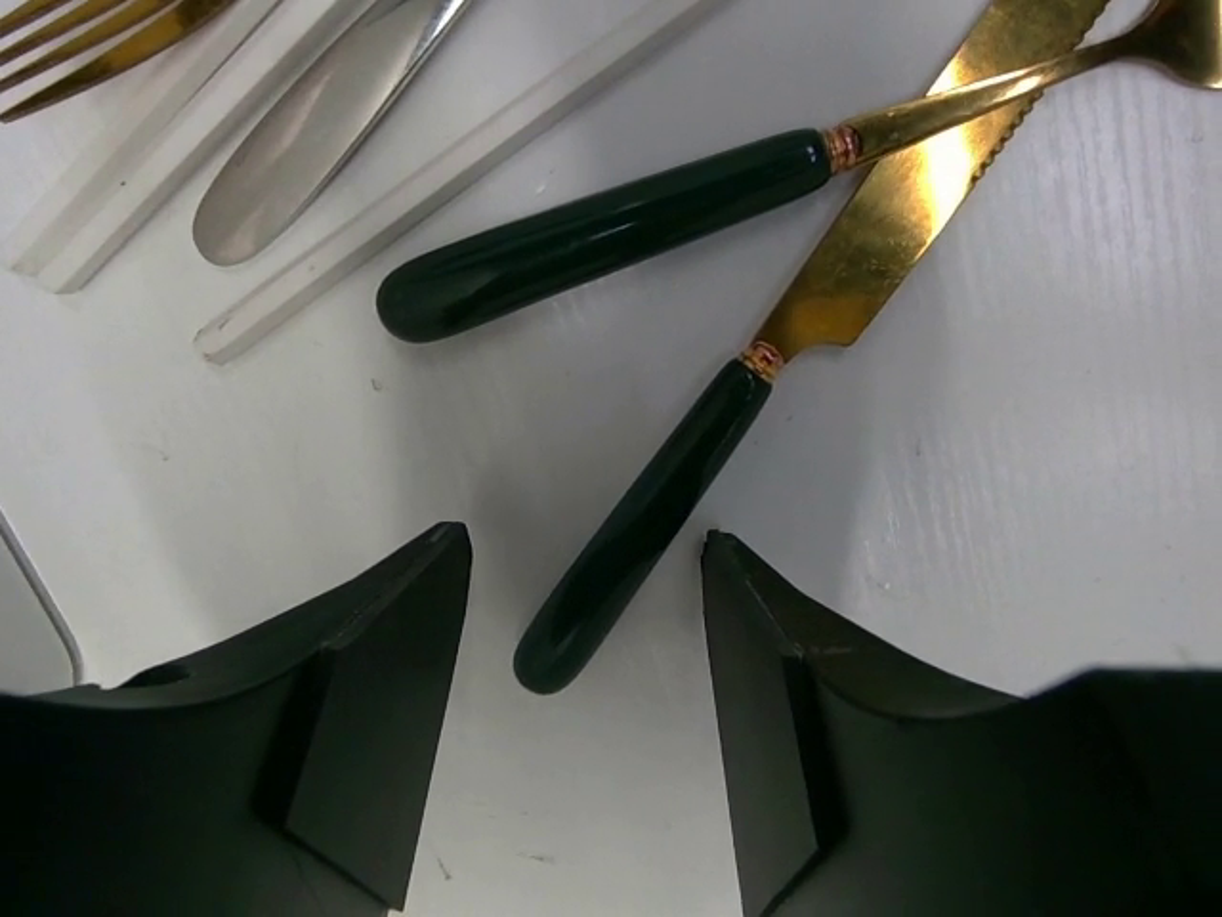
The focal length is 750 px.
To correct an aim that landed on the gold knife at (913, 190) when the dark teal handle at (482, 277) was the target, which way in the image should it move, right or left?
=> Left.
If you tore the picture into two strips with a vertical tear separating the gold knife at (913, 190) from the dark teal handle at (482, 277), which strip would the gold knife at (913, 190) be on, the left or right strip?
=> Right.
